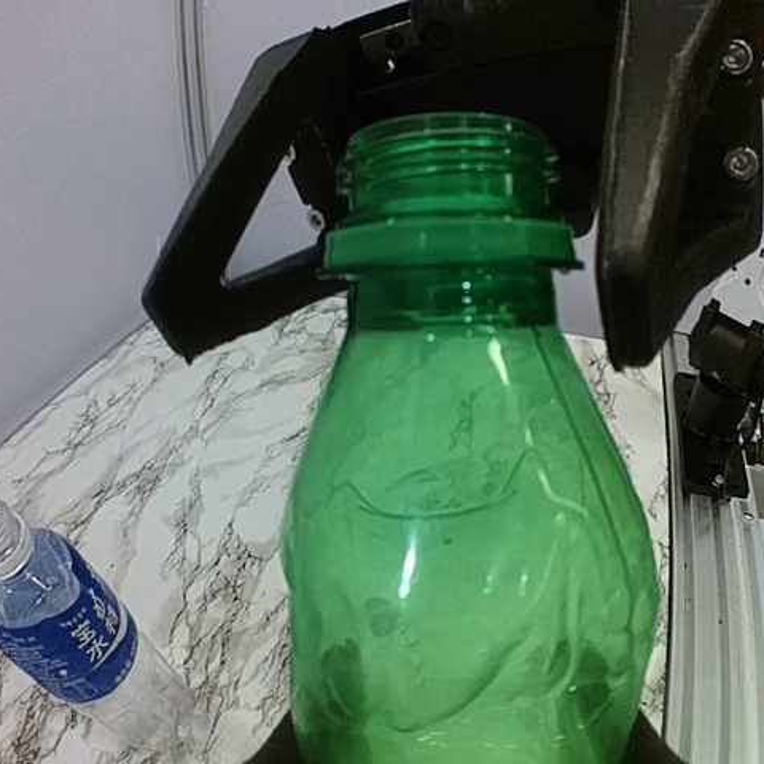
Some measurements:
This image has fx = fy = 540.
Input: After rotating the photo 90 degrees clockwise, is the green bottle @ x=468, y=557 higher or lower than the shiny blue label @ x=78, y=653?
Output: Lower.
Input: If the shiny blue label @ x=78, y=653 were nudged slightly to the left from the camera's view, would the shiny blue label @ x=78, y=653 and the green bottle @ x=468, y=557 end up further apart or closer together?
Output: Further apart.
Input: Moving at the same steady speed straight from the camera, which could the gripper reach last, the shiny blue label @ x=78, y=653 or the green bottle @ x=468, y=557?
Output: The shiny blue label.
